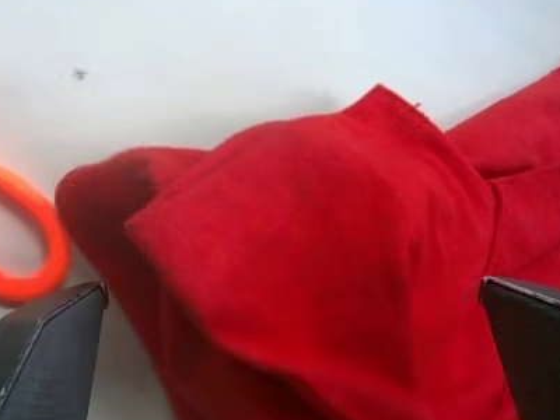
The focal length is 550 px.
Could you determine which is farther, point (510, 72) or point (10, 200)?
point (510, 72)

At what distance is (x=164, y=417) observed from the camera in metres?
0.104

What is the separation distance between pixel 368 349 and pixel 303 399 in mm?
15

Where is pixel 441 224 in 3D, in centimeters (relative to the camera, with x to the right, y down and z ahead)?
(3.8, 0.4, 13.2)

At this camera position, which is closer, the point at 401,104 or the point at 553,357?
the point at 553,357

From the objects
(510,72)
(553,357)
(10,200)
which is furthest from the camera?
(510,72)

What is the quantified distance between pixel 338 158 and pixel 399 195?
0.015 metres

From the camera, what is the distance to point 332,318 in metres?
0.098

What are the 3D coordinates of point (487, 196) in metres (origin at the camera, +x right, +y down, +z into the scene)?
(0.056, -0.003, 0.154)

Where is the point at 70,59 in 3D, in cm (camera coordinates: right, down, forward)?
(-5.5, -4.0, 14.4)

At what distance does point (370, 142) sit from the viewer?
126 mm

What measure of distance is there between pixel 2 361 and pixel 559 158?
0.201m

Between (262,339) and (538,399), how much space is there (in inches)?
1.69

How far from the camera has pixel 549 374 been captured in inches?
3.21

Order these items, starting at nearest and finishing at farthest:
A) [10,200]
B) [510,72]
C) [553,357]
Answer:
[553,357]
[10,200]
[510,72]

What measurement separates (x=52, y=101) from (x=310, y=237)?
0.073 meters

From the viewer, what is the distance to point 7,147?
0.388 ft

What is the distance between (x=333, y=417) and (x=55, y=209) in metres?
0.069

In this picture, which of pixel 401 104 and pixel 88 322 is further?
pixel 401 104

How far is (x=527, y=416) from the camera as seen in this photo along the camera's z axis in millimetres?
87

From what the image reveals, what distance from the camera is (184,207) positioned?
95 millimetres

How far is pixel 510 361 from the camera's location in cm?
9.2

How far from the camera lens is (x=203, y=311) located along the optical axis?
84mm
